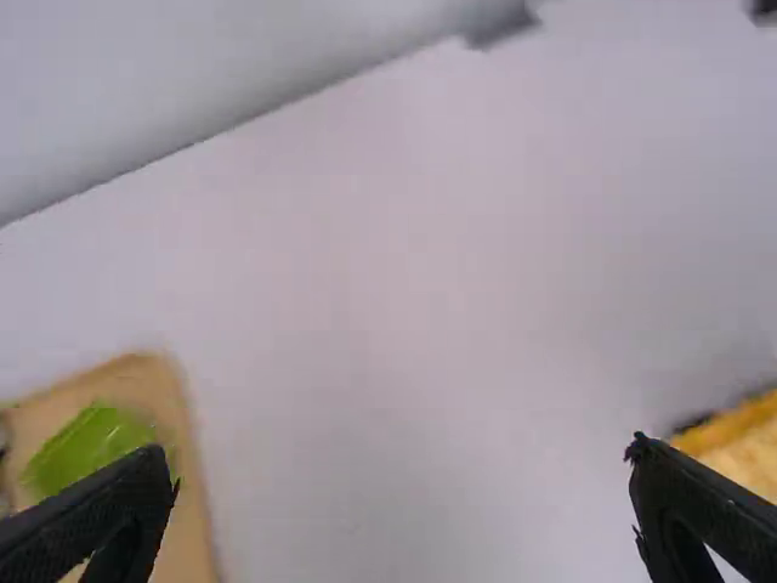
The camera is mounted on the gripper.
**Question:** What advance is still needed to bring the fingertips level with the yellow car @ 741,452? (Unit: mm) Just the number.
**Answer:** 116

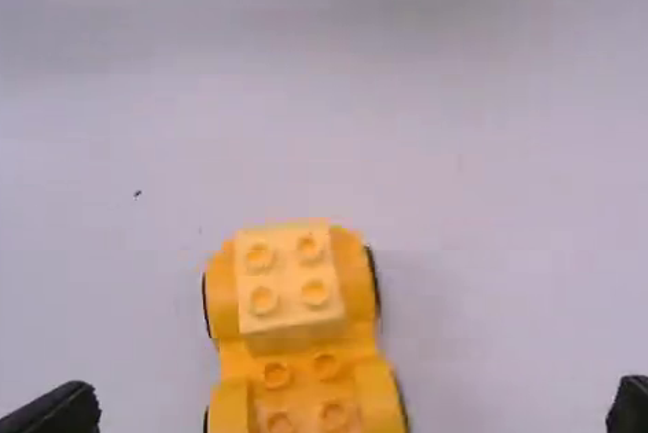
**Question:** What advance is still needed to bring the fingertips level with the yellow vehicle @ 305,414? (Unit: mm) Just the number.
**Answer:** 50

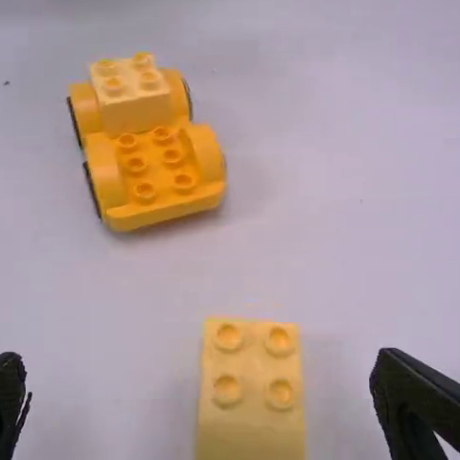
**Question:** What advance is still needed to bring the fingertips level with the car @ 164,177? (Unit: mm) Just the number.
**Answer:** 89

